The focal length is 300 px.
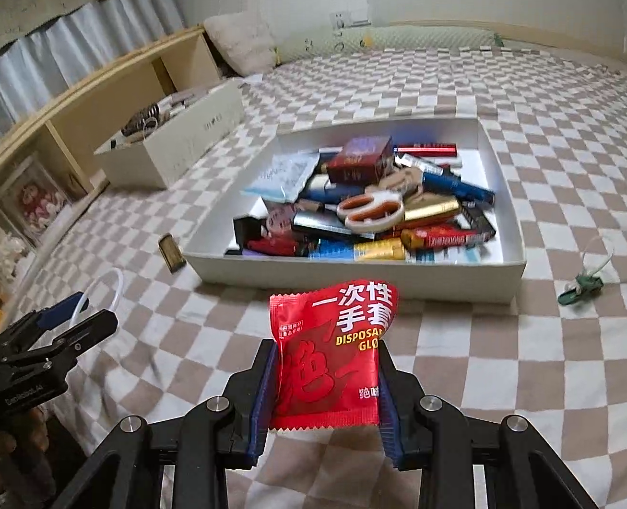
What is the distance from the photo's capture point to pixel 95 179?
2.203ft

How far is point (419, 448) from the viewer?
0.059 meters

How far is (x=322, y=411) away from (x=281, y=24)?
1.452 meters

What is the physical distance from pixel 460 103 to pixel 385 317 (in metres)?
0.522

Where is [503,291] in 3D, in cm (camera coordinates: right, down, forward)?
(14.1, 2.6, 18.6)

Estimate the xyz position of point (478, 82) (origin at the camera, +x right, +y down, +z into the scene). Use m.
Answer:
(0.376, -0.409, 0.527)

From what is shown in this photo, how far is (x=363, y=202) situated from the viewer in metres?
0.275

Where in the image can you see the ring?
(102, 291)

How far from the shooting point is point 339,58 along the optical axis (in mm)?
921

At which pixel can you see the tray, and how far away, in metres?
[354,269], 0.215 metres

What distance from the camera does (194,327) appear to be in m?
0.269

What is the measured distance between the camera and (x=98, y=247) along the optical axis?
440 millimetres

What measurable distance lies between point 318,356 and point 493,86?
707 millimetres

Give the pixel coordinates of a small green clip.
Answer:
(580, 288)

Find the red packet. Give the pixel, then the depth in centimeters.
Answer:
(330, 355), 10.5 centimeters

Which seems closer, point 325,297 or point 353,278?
point 325,297

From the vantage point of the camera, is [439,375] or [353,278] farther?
[353,278]

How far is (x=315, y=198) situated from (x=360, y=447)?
0.815ft

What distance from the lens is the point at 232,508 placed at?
0.448 feet

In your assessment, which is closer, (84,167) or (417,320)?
(417,320)

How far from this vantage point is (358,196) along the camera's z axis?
29.0cm
